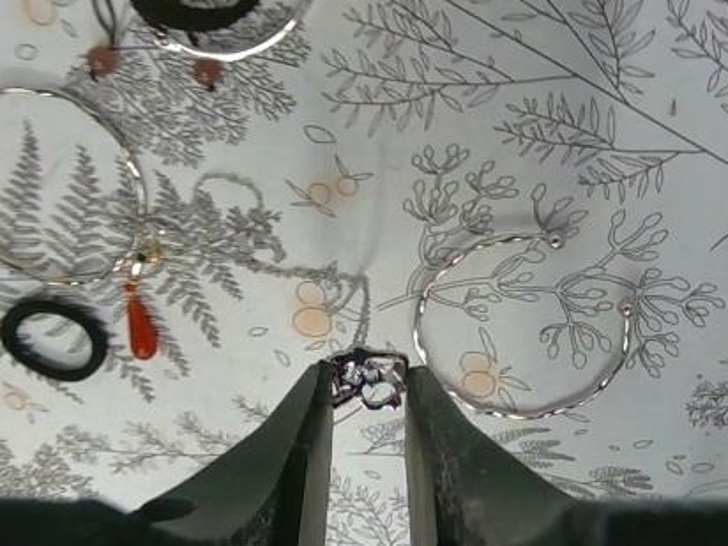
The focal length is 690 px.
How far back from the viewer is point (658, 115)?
18.4 cm

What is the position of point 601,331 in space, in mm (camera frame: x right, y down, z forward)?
(73, 18, 210)

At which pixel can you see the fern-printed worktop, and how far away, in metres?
(723, 126), 0.182 metres

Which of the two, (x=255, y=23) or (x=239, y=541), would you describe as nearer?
(x=239, y=541)

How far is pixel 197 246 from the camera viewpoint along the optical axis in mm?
222

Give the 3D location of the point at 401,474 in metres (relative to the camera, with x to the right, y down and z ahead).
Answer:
(0.014, 0.072, 0.244)

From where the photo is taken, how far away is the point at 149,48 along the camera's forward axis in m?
0.200

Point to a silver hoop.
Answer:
(523,326)

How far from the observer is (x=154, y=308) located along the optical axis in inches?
9.22

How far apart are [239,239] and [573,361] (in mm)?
112

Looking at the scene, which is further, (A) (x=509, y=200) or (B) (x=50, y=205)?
(B) (x=50, y=205)

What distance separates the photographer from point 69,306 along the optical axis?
0.239m

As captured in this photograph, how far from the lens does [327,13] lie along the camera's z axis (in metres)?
0.188

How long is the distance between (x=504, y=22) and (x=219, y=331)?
0.131 metres

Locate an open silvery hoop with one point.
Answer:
(421, 334)

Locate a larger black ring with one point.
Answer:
(188, 20)

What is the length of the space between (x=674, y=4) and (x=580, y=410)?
4.84 inches

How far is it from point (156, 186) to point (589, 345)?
143 millimetres

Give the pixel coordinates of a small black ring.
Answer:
(9, 338)

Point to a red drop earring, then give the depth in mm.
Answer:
(138,327), 233 mm

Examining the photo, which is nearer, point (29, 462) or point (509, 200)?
point (509, 200)

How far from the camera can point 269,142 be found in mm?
205

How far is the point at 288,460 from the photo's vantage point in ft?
0.299
